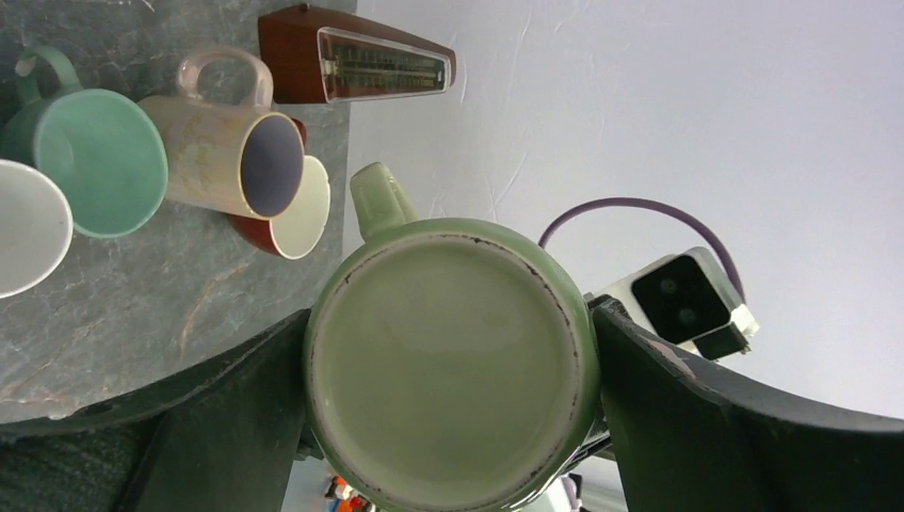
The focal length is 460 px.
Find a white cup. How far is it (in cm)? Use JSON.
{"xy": [35, 213], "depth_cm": 24.3}
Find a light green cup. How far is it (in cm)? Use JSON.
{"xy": [450, 365], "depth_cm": 11.7}
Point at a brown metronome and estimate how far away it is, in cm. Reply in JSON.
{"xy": [337, 58], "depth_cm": 49.6}
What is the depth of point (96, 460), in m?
0.06
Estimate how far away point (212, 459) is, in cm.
8.2
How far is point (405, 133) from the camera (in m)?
0.73
